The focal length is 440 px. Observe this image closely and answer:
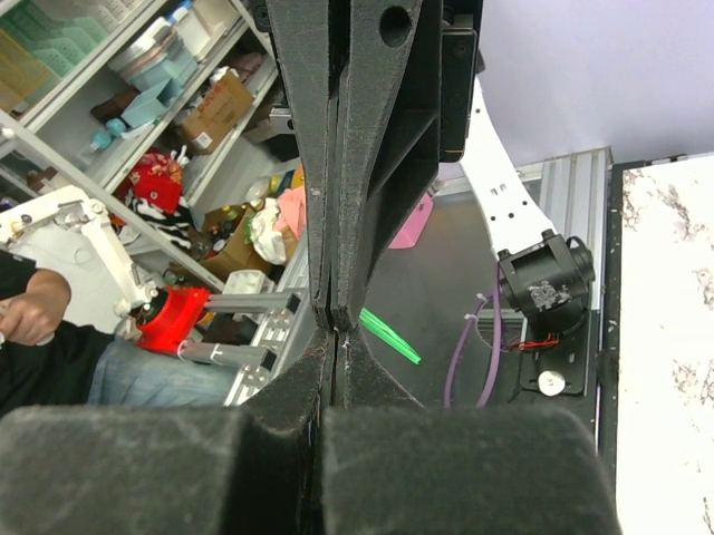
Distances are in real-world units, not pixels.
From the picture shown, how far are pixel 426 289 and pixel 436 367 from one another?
137 mm

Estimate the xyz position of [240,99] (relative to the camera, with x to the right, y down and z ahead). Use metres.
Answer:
(-0.618, -0.881, 2.255)

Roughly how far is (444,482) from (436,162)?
0.146 m

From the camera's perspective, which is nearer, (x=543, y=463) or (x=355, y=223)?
(x=543, y=463)

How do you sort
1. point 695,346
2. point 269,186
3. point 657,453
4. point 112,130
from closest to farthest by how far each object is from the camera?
point 657,453 → point 695,346 → point 112,130 → point 269,186

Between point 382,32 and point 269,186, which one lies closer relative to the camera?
point 382,32

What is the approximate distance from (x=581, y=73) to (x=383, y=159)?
0.568 m

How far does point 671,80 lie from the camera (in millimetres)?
545

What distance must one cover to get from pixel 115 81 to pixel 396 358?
2.218 metres

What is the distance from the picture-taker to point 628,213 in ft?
1.888

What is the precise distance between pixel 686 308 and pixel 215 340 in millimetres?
787

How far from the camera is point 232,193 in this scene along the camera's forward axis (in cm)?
260.8

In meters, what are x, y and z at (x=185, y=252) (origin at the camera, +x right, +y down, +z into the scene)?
(-0.800, -0.080, 2.006)

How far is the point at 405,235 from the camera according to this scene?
2.438 feet

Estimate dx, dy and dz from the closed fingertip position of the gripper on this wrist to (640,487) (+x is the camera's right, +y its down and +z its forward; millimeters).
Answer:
(268, 183, 254)

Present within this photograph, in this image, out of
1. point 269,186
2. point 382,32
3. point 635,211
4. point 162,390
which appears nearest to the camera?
point 382,32

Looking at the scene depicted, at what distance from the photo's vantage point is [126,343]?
0.964 m

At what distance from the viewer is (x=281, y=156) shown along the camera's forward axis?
114.02 inches

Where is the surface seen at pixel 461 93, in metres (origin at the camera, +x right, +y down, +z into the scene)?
(0.035, -0.060, 0.149)

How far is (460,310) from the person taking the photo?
2.053 ft

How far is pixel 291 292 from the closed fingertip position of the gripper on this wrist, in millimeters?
684

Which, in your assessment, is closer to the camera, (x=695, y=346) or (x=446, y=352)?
(x=695, y=346)

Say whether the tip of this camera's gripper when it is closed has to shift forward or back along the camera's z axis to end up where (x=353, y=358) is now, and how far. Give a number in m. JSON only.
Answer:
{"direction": "back", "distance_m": 0.042}

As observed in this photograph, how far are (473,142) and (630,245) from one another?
26.0 centimetres

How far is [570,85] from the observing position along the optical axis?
0.592 metres

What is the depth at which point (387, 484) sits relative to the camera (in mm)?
30

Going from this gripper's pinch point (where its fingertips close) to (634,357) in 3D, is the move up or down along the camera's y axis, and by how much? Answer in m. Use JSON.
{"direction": "down", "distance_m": 0.075}
